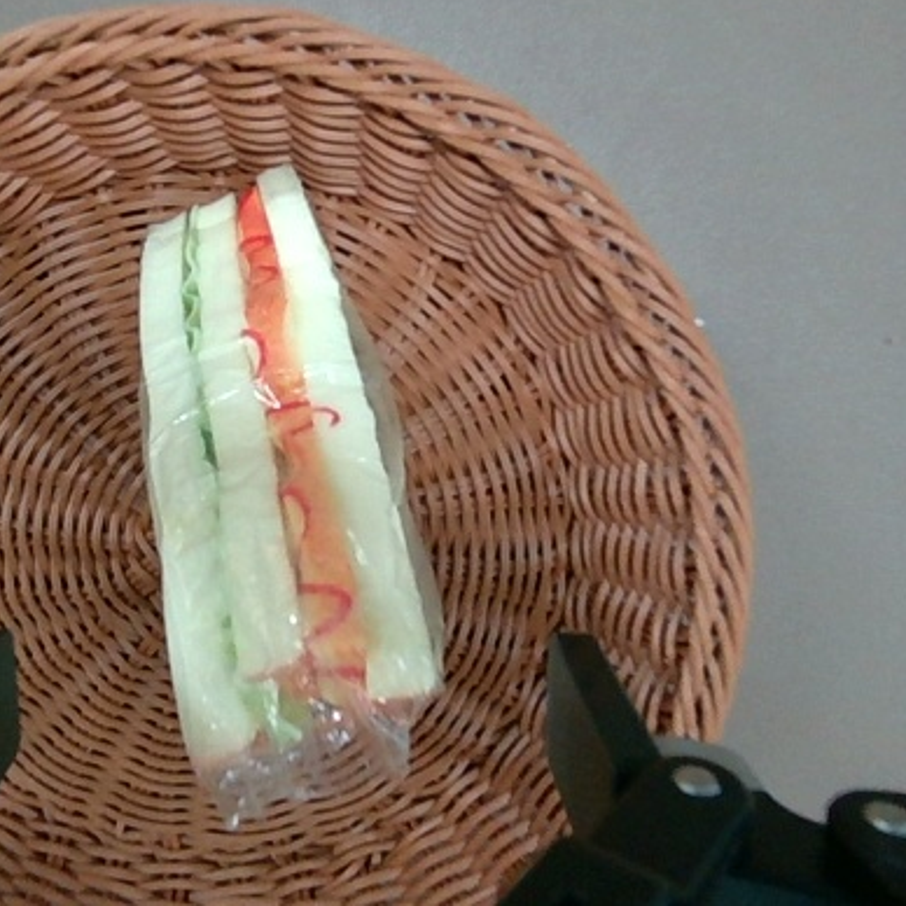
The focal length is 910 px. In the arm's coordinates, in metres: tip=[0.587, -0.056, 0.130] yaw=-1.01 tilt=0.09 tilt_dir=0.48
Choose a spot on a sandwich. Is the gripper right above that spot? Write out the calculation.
Sandwich: at (283, 510)
Spot straight below the gripper: (289, 647)
Gap right in the picture ≈ -0.001 m
Gap up in the picture ≈ 0.021 m
Picture right, in the arm's axes = (cos(yaw), sin(yaw)) = (cos(-1.01), sin(-1.01)) = (0.532, -0.847)
Picture up, in the arm's axes = (-sin(yaw), cos(yaw)) = (0.847, 0.532)
Move = gap right · picture right + gap up · picture up = -0.001 · (0.532, -0.847) + 0.021 · (0.847, 0.532) = (0.017, 0.012) m
Goal = tip + move = (0.587, -0.056) + (0.017, 0.012) = (0.604, -0.044) m
Distance to move = √(0.017² + 0.012²) = 0.021 m
Lined up (within 0.02 m)? 0.021 ≥ 0.02, so no
